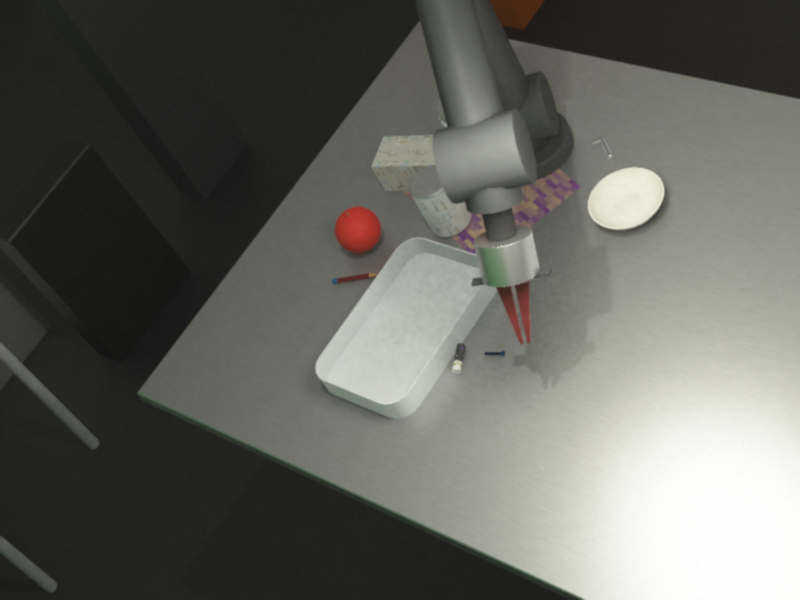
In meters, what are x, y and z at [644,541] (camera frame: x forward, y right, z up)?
(2.151, 0.338, -0.334)

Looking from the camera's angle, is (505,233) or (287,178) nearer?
(505,233)

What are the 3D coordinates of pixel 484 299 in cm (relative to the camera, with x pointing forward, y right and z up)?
(250.4, 13.6, 0.1)

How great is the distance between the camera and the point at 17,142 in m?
4.64

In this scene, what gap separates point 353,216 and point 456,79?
1.725 feet

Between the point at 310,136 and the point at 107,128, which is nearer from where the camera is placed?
the point at 310,136

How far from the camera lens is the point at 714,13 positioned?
383.6cm

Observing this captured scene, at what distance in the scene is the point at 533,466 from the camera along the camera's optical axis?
2.30m

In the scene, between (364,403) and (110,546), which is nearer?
(364,403)

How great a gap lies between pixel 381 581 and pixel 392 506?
2.996 feet

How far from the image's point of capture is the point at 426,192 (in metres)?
2.56

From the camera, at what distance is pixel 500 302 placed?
250.8cm

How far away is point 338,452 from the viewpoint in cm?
245.3

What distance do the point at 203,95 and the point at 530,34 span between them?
86.5 cm

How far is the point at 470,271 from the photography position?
101.14 inches

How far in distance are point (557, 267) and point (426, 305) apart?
0.23m

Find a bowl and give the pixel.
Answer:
[626,198]

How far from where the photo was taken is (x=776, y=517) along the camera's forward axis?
209.6 centimetres

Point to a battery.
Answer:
(458, 358)
